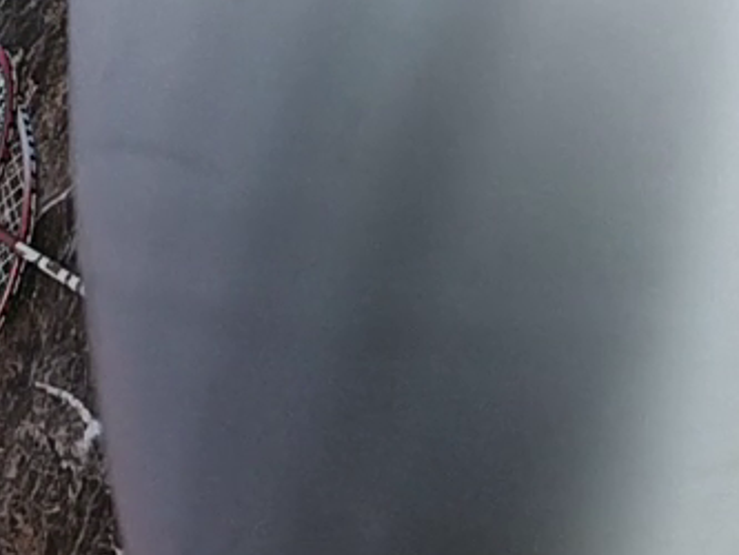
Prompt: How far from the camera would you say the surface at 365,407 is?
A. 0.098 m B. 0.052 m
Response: B

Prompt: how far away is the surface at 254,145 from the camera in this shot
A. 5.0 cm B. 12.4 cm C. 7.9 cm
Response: A

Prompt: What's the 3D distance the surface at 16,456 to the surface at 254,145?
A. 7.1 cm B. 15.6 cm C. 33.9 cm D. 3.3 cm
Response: C

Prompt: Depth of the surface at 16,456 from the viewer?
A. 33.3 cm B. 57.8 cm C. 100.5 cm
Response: A

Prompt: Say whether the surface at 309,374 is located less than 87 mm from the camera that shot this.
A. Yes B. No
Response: A

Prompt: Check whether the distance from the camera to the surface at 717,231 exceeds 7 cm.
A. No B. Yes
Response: A

